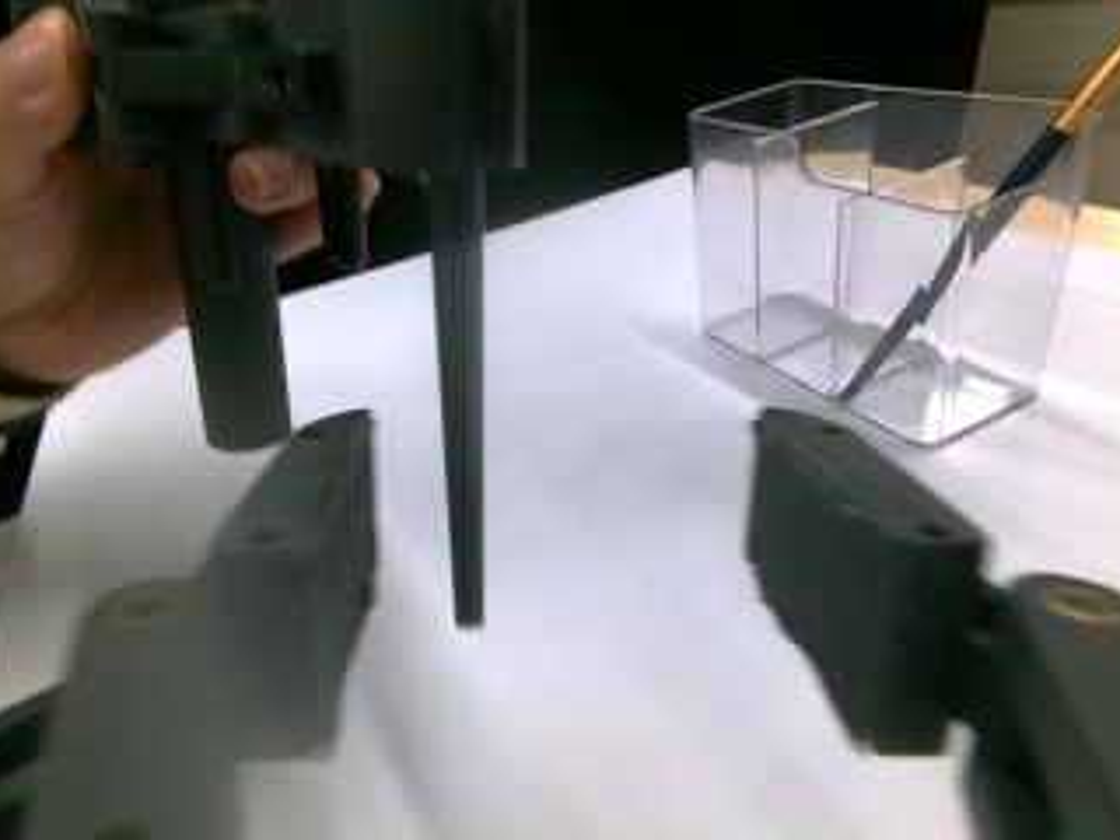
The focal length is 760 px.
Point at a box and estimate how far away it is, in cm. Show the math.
Pixel: (831, 145)
Edge pixels: (696, 246), (1062, 279)
Span in the image = sqrt((1062 - 696)^2 + (279 - 246)^2) = 367 px
Real span: about 13.1 cm
Depth = focal length * real span / span in the image = 760 * 13.1 / 367 = 27.1 cm
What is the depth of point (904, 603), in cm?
7.3
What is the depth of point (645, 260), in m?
0.440
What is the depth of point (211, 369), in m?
0.200
